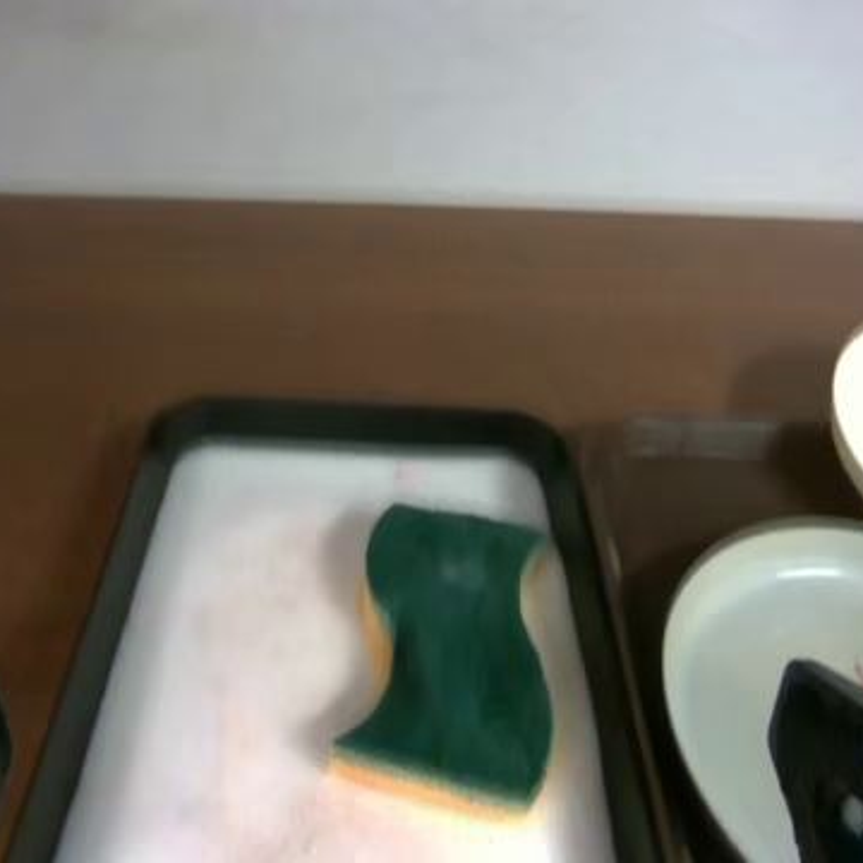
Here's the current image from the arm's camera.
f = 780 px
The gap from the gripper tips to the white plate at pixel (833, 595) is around 13in.
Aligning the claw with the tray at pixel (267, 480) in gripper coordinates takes 2in to the left and 4in down.
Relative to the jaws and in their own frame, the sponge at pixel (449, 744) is 1in to the right, 5in down and 4in forward.
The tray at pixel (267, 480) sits 14in from the camera.
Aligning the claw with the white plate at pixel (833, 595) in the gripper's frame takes 8in to the right and 6in down.
